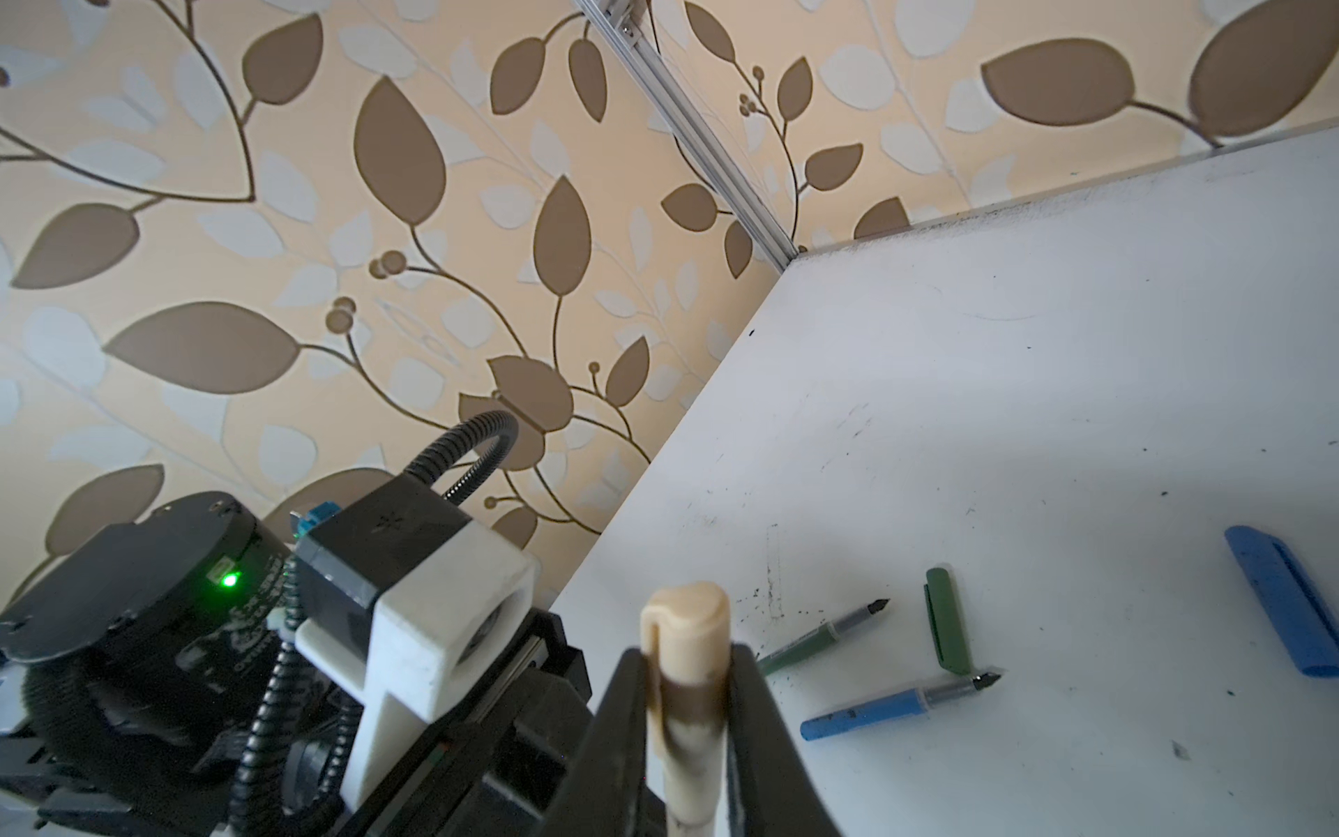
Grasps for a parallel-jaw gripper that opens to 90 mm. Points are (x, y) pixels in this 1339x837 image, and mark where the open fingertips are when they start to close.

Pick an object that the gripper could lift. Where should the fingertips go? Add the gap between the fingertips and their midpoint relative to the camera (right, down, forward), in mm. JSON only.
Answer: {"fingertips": [[886, 679], [912, 747]], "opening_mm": 36, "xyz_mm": [123, 166, 272]}

